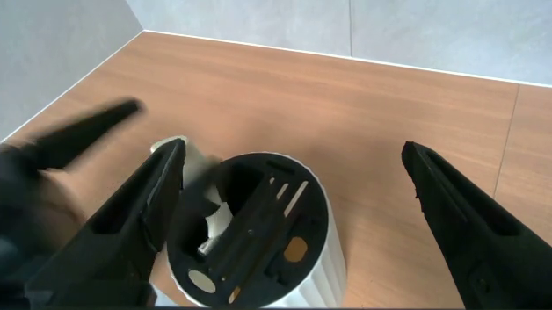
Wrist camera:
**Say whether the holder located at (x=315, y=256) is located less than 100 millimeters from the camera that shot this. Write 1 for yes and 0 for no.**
0

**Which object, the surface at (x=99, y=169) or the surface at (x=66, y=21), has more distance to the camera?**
The surface at (x=66, y=21) is the more distant one.

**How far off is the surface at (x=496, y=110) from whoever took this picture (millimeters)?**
Roughly 510 millimeters from the viewpoint.

